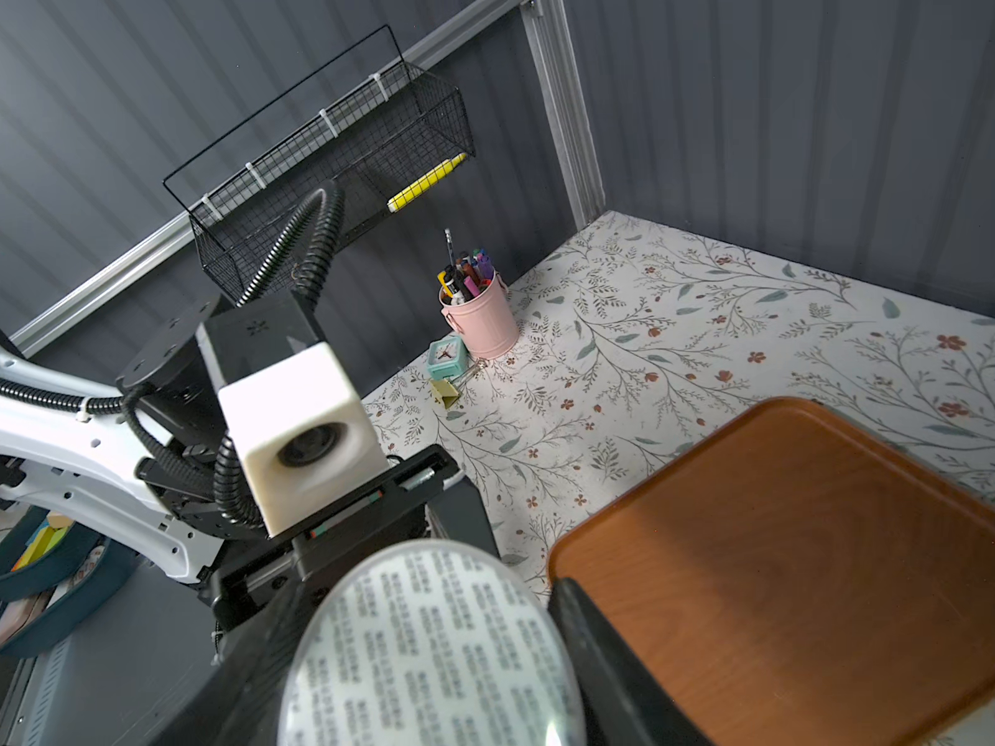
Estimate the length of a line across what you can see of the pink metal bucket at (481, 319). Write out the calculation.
Physical size ≈ 8.3 cm
Edges: (461, 336), (509, 308)
Apparent size = √((509 - 461)² + (336 - 308)²) = 56 px
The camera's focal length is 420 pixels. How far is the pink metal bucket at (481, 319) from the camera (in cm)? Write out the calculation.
Depth = focal length × physical size / apparent size = 420 × 8.3 / 56 = 62.3 cm
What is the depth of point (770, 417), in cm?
41.8
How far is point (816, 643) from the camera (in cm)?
30.5
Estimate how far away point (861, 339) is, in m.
0.426
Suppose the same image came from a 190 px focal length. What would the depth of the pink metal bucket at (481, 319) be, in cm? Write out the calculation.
Depth = focal length × physical size / apparent size = 190 × 8.3 / 56 = 28.2 cm
